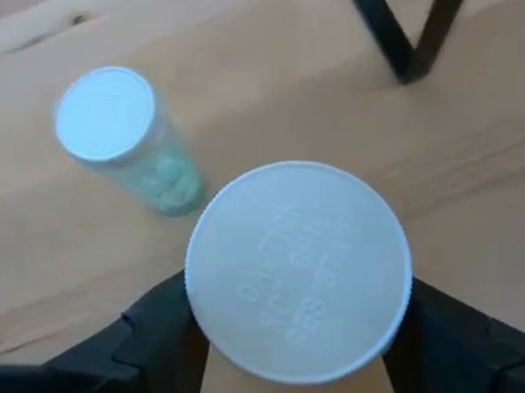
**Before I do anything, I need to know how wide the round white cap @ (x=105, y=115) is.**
I'd say 2.7 cm.

